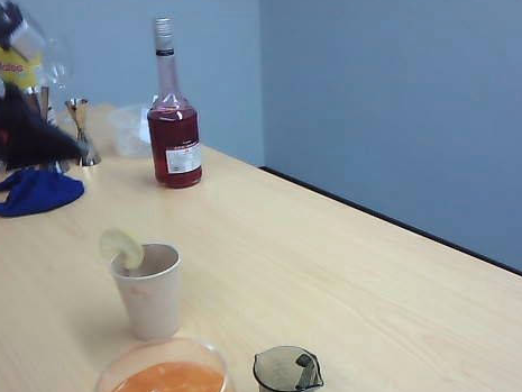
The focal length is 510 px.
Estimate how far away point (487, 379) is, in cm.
51.5
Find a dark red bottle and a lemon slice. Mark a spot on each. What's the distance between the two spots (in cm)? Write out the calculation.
Dark red bottle: pixel (171, 116), depth ~ 88.4 cm
Lemon slice: pixel (116, 242), depth ~ 56.7 cm
Offset across the image ~ 22.4 cm
Depth offset = 88.4 - 56.7 = 31.7 cm
Distance = sqrt(offset across the image**2 + depth offset**2) = sqrt(22.4**2 + 31.7**2) = 38.8 cm
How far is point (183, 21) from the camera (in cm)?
208.8
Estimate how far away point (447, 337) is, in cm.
57.1
